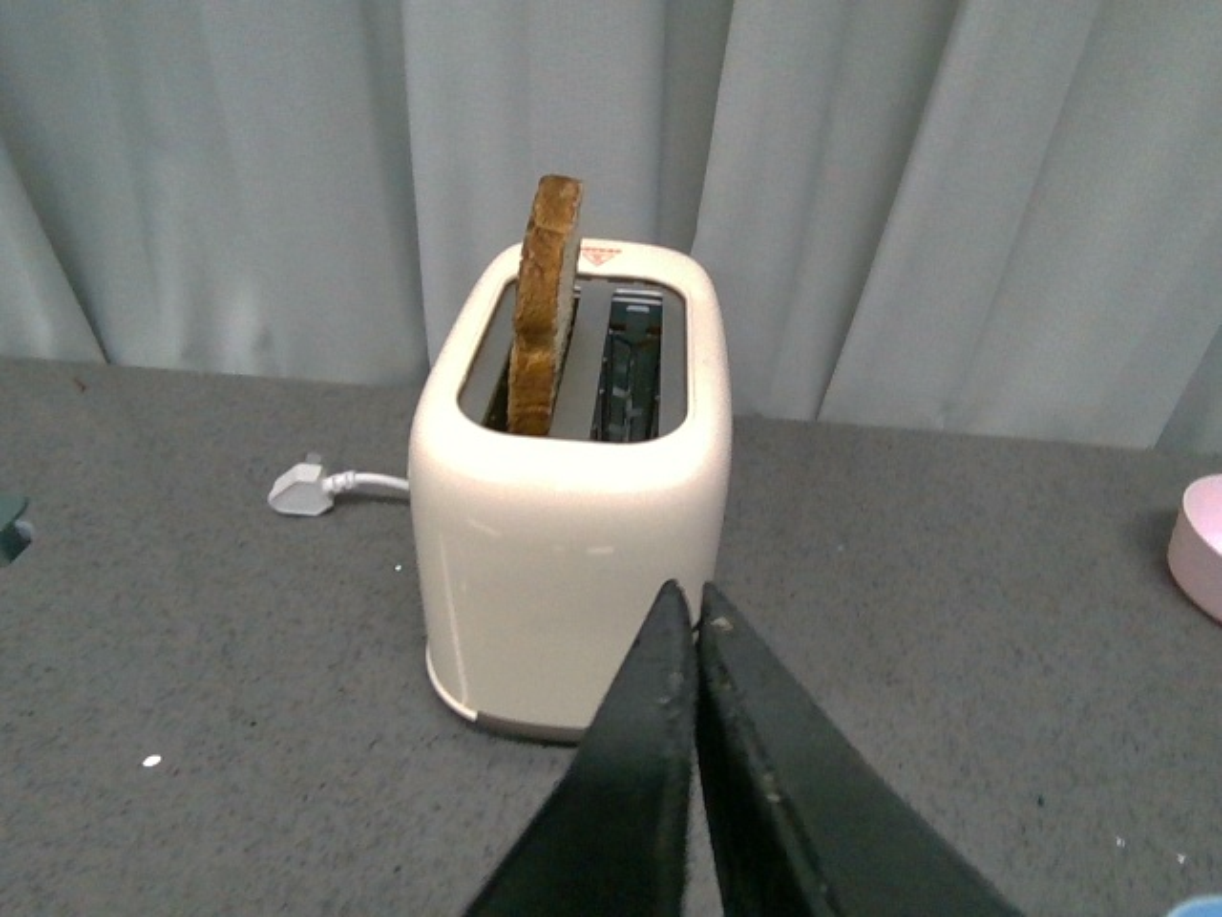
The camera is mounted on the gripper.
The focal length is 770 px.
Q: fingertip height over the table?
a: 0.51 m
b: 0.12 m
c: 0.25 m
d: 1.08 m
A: c
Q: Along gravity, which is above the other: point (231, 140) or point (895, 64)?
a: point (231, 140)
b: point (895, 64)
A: b
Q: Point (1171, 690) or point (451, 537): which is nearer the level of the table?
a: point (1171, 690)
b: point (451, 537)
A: a
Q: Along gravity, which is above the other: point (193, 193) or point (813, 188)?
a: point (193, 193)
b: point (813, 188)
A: b
